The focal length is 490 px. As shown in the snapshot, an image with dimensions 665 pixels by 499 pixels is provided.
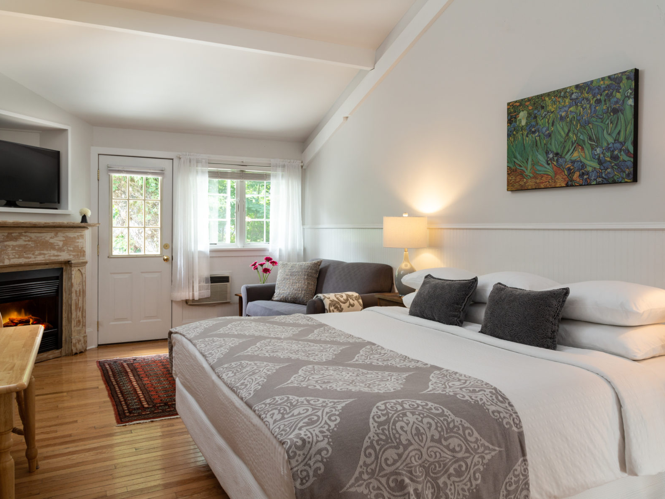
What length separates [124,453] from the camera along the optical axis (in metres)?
2.60

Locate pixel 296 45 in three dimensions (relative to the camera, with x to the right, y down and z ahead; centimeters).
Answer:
(-29, -164, 394)

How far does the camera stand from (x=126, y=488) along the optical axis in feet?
7.33

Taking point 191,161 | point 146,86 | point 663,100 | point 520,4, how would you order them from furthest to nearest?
point 191,161, point 146,86, point 520,4, point 663,100

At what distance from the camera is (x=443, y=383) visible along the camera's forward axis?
5.11 ft

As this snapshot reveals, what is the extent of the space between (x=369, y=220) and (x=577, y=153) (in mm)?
2255

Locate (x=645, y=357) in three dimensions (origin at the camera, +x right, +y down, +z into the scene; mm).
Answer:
(1230, 423, 1877)

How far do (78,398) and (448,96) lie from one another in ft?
11.0

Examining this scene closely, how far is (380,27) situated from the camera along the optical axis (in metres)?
3.94

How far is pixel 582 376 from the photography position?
1.66 metres

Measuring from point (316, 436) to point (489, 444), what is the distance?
19.6 inches

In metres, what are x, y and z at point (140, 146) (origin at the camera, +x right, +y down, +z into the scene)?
(-2.04, -1.09, 5.24)

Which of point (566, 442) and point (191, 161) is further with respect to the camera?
point (191, 161)

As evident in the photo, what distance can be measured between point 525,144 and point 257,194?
3.63 meters

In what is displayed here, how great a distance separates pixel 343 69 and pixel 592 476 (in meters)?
3.85

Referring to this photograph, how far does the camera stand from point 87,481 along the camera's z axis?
2306 millimetres

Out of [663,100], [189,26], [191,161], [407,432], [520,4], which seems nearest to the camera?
[407,432]

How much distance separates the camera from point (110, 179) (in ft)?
16.8

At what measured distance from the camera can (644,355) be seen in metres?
1.87

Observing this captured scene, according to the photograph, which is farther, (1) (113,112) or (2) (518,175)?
(1) (113,112)

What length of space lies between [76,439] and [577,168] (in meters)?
3.11

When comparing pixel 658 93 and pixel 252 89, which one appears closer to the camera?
pixel 658 93

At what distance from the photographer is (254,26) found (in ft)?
12.4
